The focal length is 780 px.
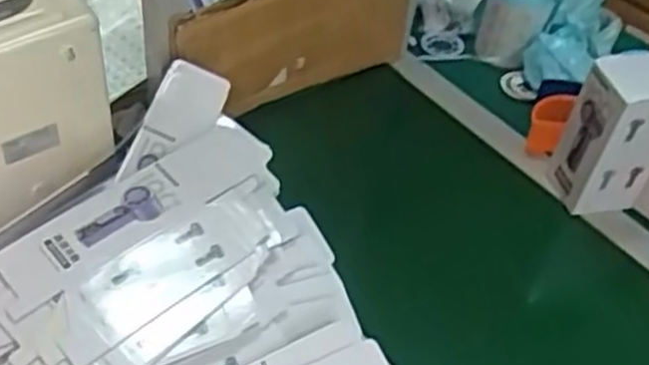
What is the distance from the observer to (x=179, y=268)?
27.38 inches

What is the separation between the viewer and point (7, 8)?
2.346ft

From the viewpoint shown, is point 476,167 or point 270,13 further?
point 476,167

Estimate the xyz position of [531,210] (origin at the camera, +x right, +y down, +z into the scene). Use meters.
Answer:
(0.246, 0.035, 1.001)

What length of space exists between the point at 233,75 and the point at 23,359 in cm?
43.4

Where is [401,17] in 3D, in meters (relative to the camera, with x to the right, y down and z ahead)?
(0.092, -0.207, 1.016)

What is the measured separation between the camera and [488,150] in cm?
102.9

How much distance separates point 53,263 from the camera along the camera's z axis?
0.67 meters

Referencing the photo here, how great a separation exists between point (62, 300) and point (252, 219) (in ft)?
0.64

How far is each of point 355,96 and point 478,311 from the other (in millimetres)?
319

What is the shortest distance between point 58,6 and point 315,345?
1.308 ft

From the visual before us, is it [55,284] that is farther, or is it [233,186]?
[233,186]

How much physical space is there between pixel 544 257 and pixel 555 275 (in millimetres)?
26

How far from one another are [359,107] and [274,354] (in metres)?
0.45

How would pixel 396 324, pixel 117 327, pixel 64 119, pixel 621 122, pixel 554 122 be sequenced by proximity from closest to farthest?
1. pixel 117 327
2. pixel 64 119
3. pixel 621 122
4. pixel 554 122
5. pixel 396 324

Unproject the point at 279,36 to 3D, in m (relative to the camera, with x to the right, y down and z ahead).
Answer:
(-0.054, -0.170, 0.915)

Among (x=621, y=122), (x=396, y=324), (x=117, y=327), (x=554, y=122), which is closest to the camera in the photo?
(x=117, y=327)

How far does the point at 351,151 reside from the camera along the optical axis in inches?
40.65

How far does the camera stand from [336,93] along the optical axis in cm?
104.9

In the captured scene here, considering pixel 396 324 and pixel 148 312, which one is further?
pixel 396 324

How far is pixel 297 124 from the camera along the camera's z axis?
3.417 ft

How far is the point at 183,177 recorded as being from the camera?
75.3cm

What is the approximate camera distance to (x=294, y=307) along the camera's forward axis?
0.73 metres
